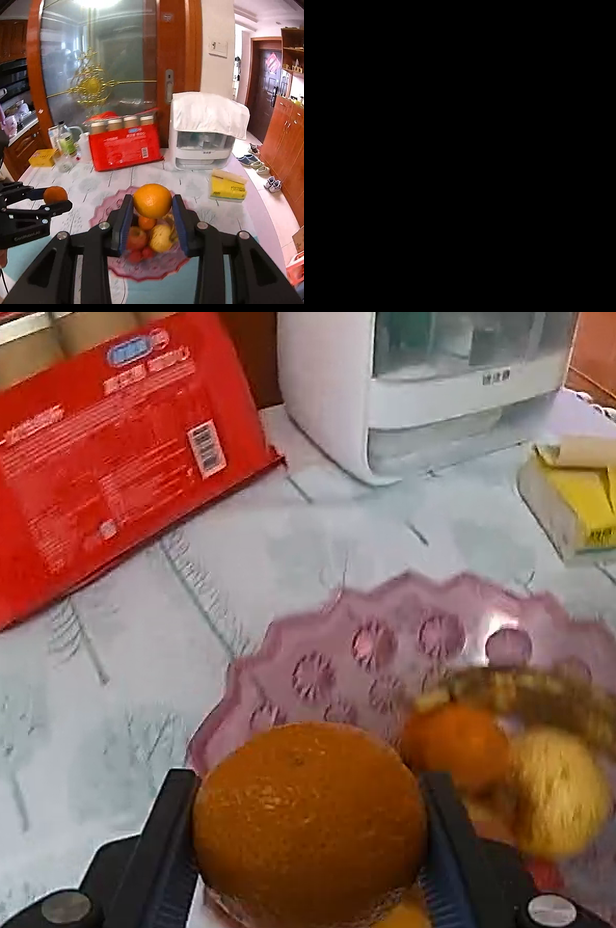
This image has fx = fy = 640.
<question>Check: the yellow tissue pack at pixel x=609, y=500 nearer than 300 mm to camera? Answer yes or no.</question>
<answer>no</answer>
<question>How far do you reckon the yellow fruit at pixel x=561, y=791 is from the yellow tissue pack at pixel x=609, y=500? Answer in a sentence.</question>
<answer>The real-world distance between the yellow fruit at pixel x=561, y=791 and the yellow tissue pack at pixel x=609, y=500 is approximately 279 mm.</answer>
<question>Depth comparison between the banana at pixel x=551, y=705 and point x=122, y=355: which is farther? Answer in a sentence.</question>
<answer>As for the banana at pixel x=551, y=705 and point x=122, y=355, the farther away is point x=122, y=355.</answer>
<question>I need to know which of point x=271, y=837 and the tangerine at pixel x=457, y=743 is farther from the camera. Answer in a sentence.</question>
<answer>Of point x=271, y=837 and the tangerine at pixel x=457, y=743, the camera is farther from the tangerine at pixel x=457, y=743.</answer>
<question>Range to the yellow fruit at pixel x=561, y=791? Answer in a sentence.</question>
<answer>Relative to the camera, the yellow fruit at pixel x=561, y=791 sits at a depth of 296 mm.</answer>
<question>How far is point x=128, y=795 away from point x=122, y=355? Answer in a sentence.</question>
<answer>The segment joining point x=128, y=795 and point x=122, y=355 has a length of 300 mm.</answer>
